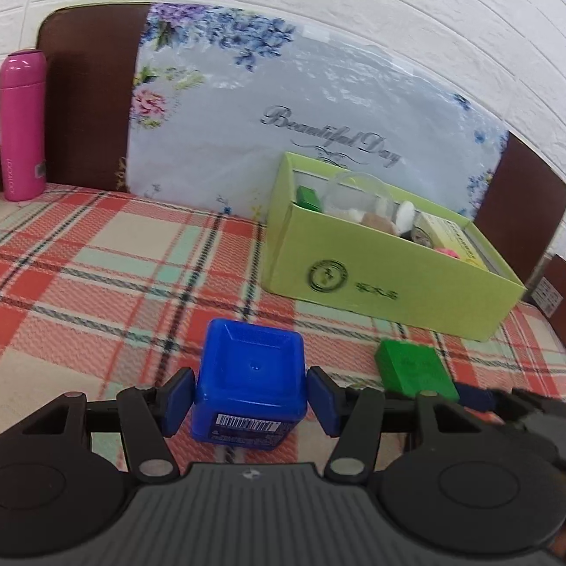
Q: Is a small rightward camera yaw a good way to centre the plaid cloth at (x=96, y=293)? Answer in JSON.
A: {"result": "no"}
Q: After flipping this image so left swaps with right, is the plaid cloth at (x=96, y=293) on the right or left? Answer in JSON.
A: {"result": "right"}
